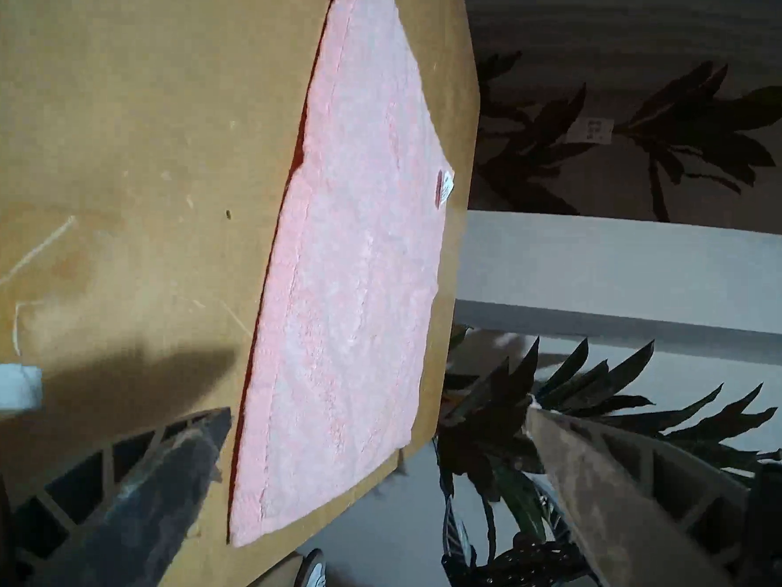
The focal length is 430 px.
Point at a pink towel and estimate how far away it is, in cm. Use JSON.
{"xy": [331, 401], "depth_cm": 25.2}
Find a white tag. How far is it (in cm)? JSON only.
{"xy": [593, 131], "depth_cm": 117.8}
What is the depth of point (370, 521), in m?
1.358
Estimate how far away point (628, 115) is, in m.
1.149
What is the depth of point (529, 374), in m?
0.971
